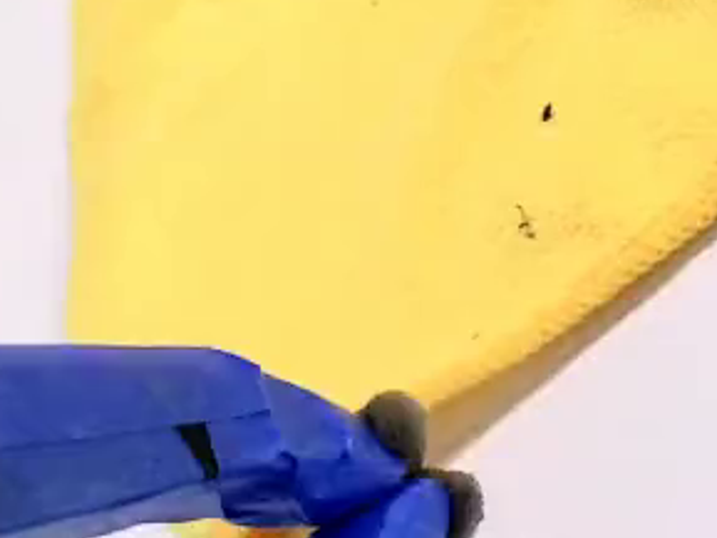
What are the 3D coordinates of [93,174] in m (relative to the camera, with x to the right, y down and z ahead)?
(-0.071, -0.025, 0.326)

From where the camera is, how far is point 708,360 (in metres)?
0.14

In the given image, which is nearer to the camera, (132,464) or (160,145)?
(132,464)

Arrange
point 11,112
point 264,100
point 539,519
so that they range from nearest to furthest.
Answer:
point 539,519 < point 264,100 < point 11,112

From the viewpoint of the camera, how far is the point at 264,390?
0.11 m

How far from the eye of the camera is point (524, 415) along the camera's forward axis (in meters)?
0.16

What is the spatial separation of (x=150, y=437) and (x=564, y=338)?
0.272 ft

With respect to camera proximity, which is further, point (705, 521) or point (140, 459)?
point (705, 521)

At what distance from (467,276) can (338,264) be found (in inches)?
1.53

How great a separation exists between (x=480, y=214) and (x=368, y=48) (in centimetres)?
6.4

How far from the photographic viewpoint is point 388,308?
0.639 ft

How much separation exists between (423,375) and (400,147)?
5.1cm

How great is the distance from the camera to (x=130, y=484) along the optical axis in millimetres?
91

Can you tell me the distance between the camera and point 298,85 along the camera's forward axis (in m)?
0.25

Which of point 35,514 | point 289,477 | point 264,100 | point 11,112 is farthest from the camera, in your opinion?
point 11,112

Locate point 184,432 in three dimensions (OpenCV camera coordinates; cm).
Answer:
(-1.5, 1.4, 9.9)

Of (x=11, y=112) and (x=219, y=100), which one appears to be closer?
(x=219, y=100)

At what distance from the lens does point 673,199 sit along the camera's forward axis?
0.15m

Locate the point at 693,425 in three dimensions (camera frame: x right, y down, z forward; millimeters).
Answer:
(43, 20, 139)

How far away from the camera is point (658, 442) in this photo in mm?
142

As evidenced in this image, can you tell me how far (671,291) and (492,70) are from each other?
6.4 cm

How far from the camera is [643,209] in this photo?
155 millimetres
